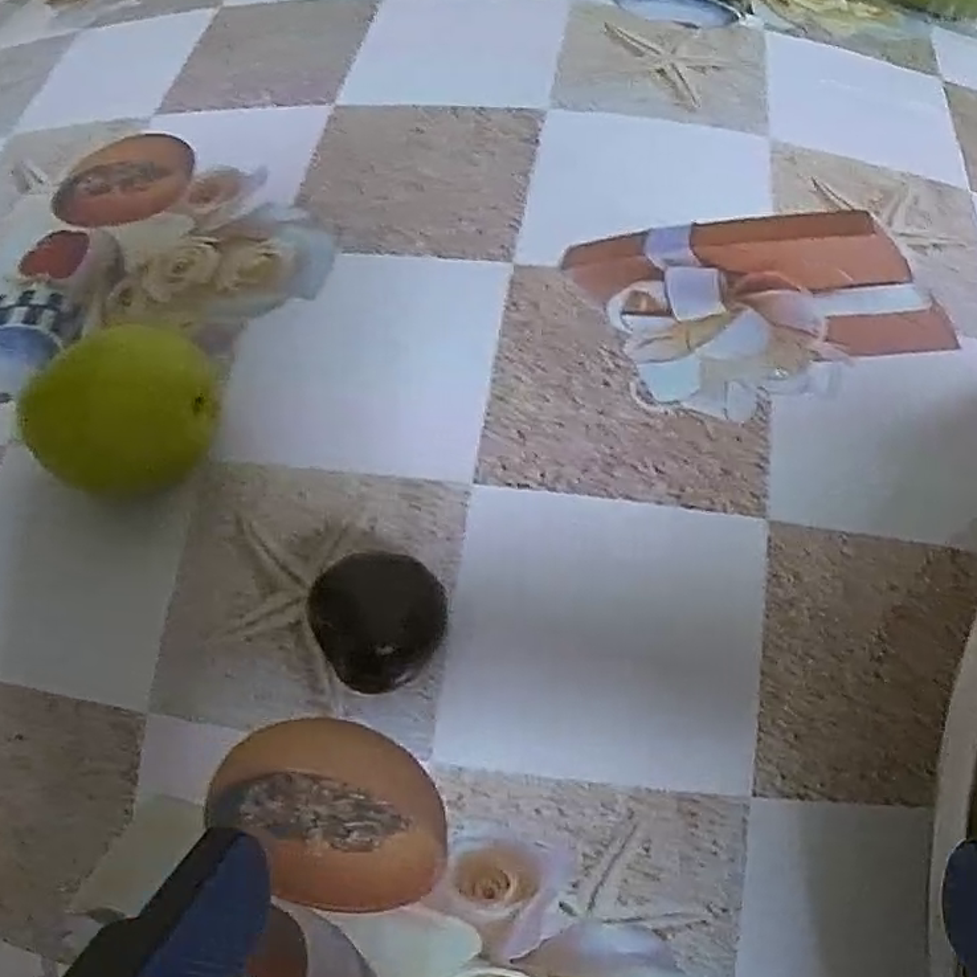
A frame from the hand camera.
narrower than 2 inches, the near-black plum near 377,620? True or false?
True
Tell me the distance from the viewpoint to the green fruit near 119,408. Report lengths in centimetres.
14.3
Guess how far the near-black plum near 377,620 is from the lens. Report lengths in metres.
0.146
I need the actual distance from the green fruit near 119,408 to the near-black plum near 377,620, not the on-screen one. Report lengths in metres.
0.072
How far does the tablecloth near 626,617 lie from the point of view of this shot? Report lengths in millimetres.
170
